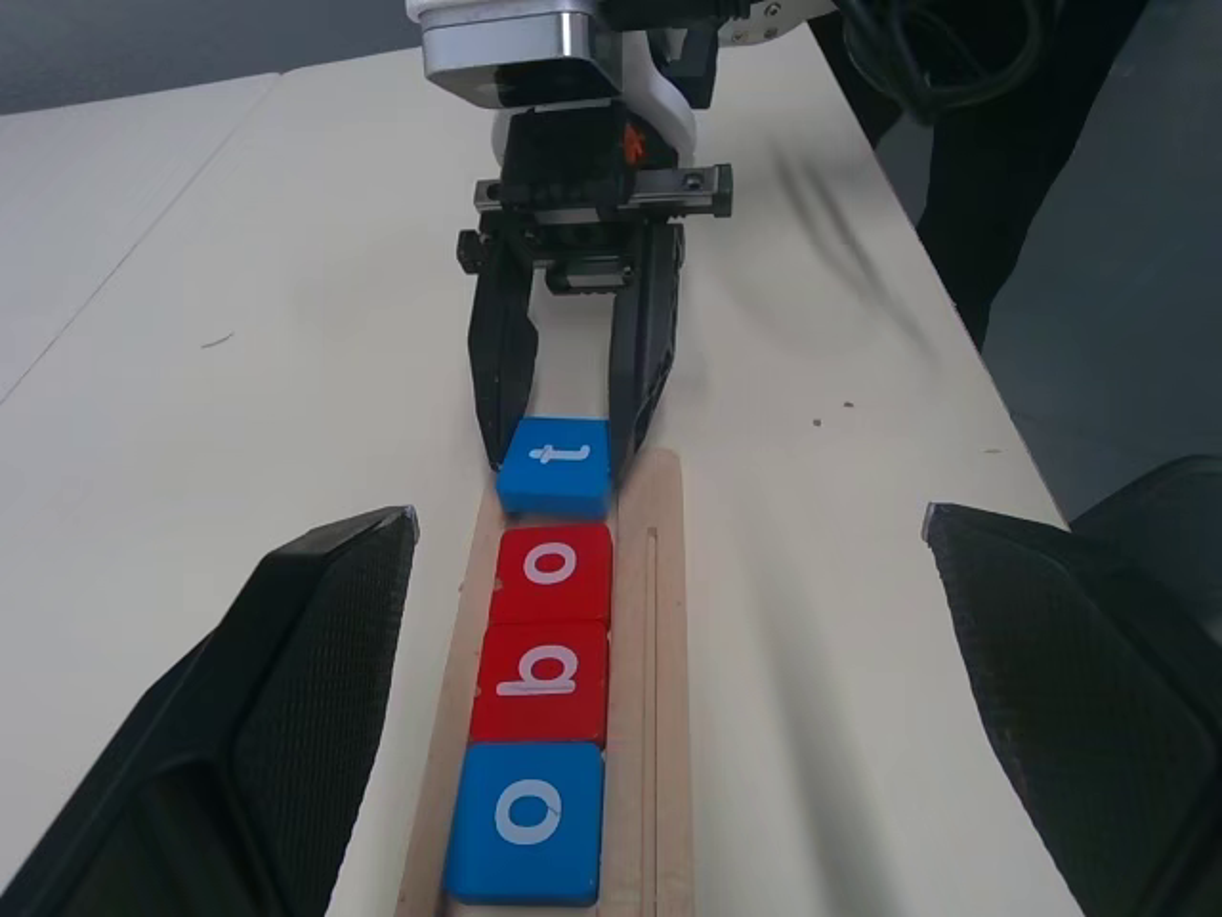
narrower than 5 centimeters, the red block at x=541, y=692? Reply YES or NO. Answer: YES
